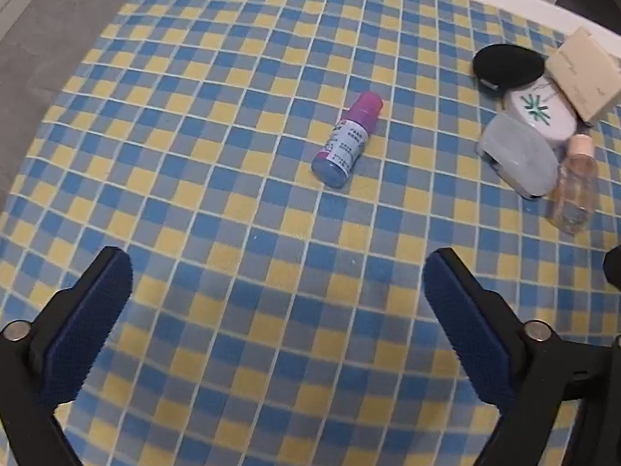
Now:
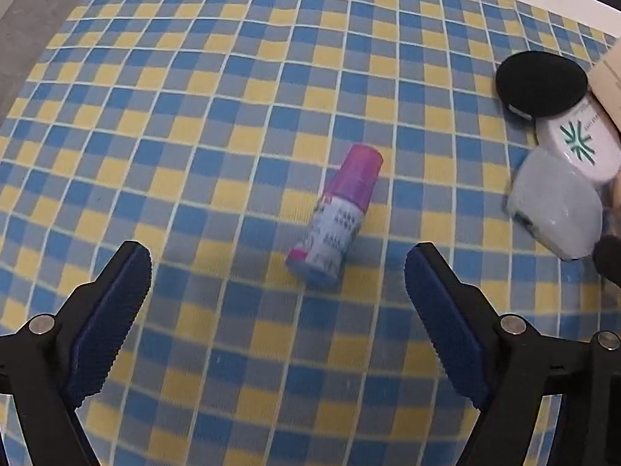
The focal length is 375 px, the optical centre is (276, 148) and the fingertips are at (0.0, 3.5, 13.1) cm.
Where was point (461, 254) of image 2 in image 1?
[439, 177]
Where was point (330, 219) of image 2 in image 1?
[344, 134]
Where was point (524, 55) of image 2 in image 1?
[498, 46]
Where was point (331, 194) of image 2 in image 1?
[345, 120]
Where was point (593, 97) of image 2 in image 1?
[552, 79]
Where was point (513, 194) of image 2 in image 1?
[482, 141]
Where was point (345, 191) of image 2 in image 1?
[355, 118]
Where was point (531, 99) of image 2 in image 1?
[498, 75]
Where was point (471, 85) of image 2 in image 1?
[454, 65]
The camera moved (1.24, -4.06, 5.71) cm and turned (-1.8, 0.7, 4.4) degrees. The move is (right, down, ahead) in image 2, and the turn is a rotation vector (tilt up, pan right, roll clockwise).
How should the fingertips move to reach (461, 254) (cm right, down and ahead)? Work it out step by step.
Match in image 1: (439, 177)
Lens distortion: too large to triangulate
Estimated depth ≈ 13.7 cm
Right of the camera ≈ 7.6 cm
Down from the camera ≈ 4.4 cm
Offset = (right, down, depth) - fingertips = (7.6, 4.4, 13.7) - (0.0, 3.5, 13.1) = (7.6, 0.9, 0.6) cm
Is that point where the fingertips would close? no
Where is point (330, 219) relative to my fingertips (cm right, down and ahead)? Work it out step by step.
Match in image 1: (344, 134)
Lens distortion: small
Corrected for the turn = (344, 134) rotated by (1.8, -0.7, -4.4) degrees = (338, 117)
Parallax in y = 117 - 219 = -102 px
Pixels from centre = 117 - 148 = -31 px
Depth = (focal length * move down - pixels from centre * move ahead) / parallax = (375 * (-4.06) - (-31) * 5.71) / (-102) = (-1522.5 - (-177.01)) / (-102) = -1345.49 / (-102) = 13.2 cm
Right of the camera = (x - centre x) * depth / focal length = (330 - 276) * 13.2 / 375 = 1.9 cm
Down from the camera = (y - centre y) * depth / focal length = (219 - 148) * 13.2 / 375 = 2.5 cm
Offset = (right, down, depth) - fingertips = (1.9, 2.5, 13.2) - (0.0, 3.5, 13.1) = (1.9, -1.0, 0.1) cm
Is that point where the fingertips would close? yes
